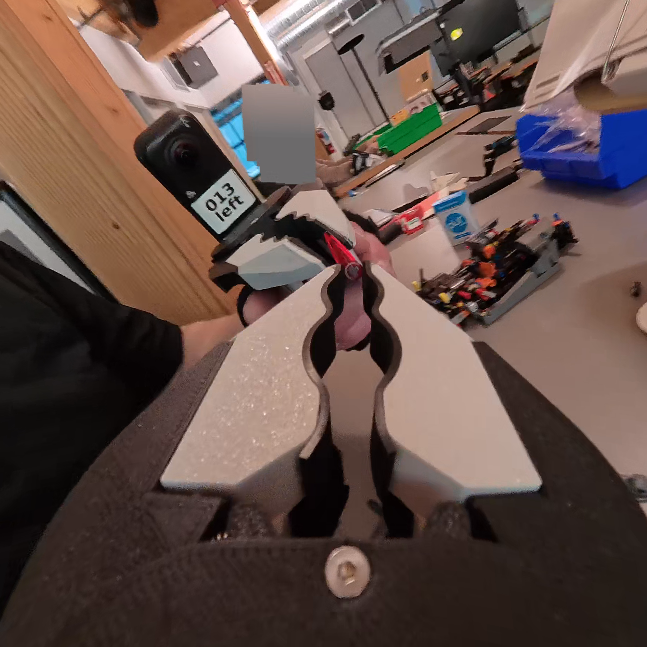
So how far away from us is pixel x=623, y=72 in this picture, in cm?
18.5
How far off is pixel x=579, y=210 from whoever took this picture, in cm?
45.8
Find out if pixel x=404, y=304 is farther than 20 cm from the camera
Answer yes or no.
no
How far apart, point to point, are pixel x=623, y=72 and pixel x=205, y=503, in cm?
26.8
